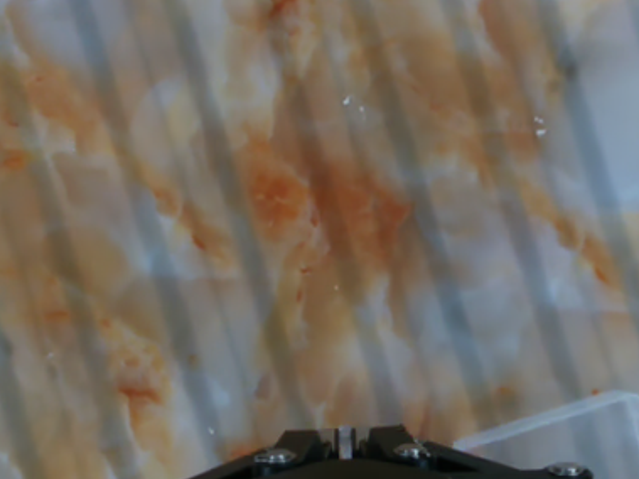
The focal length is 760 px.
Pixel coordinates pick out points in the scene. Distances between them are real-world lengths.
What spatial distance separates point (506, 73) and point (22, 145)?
0.726 feet

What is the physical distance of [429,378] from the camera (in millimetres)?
342

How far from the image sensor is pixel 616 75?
0.343m

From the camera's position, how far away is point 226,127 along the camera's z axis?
0.348 m

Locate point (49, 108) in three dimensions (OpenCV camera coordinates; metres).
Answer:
(-0.122, -0.059, 0.351)

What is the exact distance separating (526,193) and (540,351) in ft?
0.237

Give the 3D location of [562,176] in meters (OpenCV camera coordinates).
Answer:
(0.110, -0.029, 0.342)

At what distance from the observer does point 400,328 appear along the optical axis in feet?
1.127

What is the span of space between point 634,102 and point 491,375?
14.0 cm

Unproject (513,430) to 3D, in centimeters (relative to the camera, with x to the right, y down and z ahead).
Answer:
(8.7, 8.6, 33.9)

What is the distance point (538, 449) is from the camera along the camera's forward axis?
1.107ft

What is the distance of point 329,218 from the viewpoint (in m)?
0.346

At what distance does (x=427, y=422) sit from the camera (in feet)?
1.122

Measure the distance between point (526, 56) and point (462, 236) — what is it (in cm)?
8.7

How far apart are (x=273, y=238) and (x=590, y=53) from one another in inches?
6.58

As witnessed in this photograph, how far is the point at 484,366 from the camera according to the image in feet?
1.121

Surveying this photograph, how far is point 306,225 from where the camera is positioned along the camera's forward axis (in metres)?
0.346

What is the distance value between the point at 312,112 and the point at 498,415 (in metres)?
0.161
